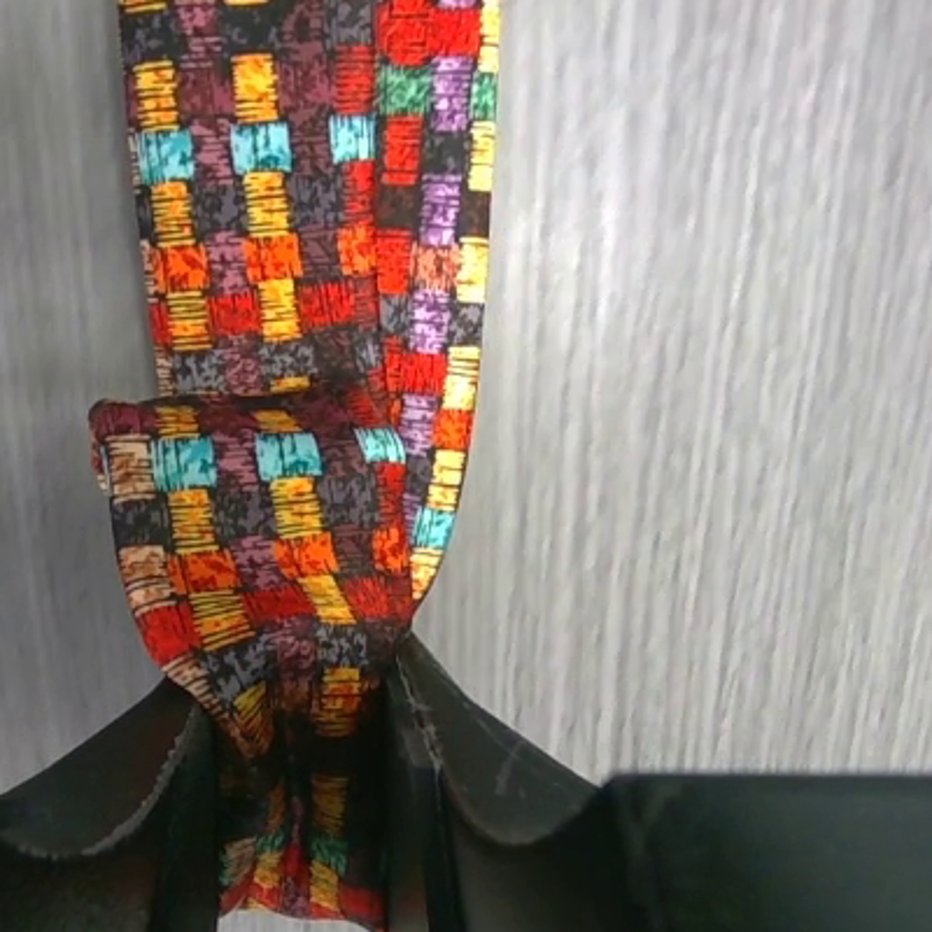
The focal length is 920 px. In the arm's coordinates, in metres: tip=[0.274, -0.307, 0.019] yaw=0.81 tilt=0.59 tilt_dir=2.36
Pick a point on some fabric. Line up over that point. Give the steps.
Fabric: pixel (313, 101)
Going straight down, the gripper lands at: (312, 639)
Offset right in the image ≈ 0.000 m
Offset up in the image ≈ 0.080 m
Image right, in the arm's axes = (cos(yaw), sin(yaw)) = (cos(0.81), sin(0.81)) = (0.689, 0.724)
Image up, in the arm's axes = (-sin(yaw), cos(yaw)) = (-0.724, 0.689)
Move = offset right × image right + offset up × image up = 0.000 × (0.689, 0.724) + 0.080 × (-0.724, 0.689) = (-0.058, 0.055) m
New position = tip + move = (0.274, -0.307) + (-0.058, 0.055) = (0.216, -0.252) m
Length of the move = √((-0.058)² + 0.055²) = 0.080 m
Lined up already (within 0.02 m)? 0.080 ≥ 0.02, so no
